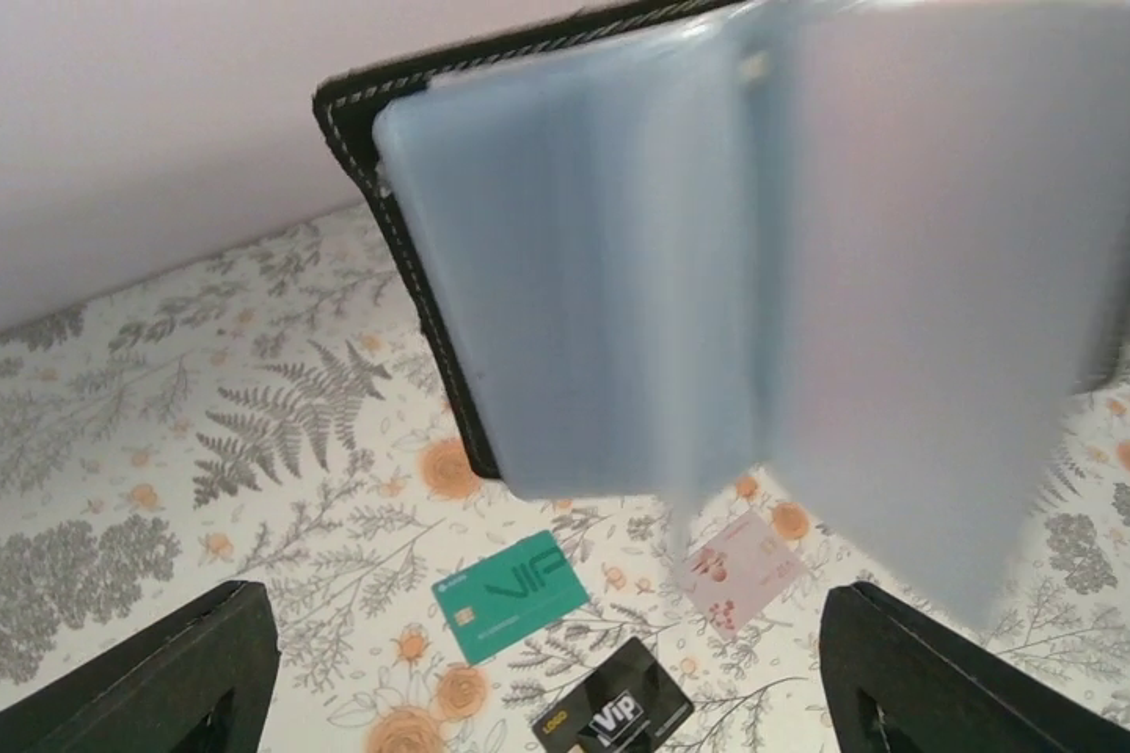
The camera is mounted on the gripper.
Operator: Seen from the camera, is the motion left or right when the hand shifts sideways from where the thin card @ (x=744, y=565) is to where the teal-green card @ (x=518, y=589) is?
Robot: Left.
Operator: If the teal-green card @ (x=518, y=589) were knocked directly away from the thin card @ (x=744, y=565), would it slide toward the right or left edge of the picture?
Robot: Left.
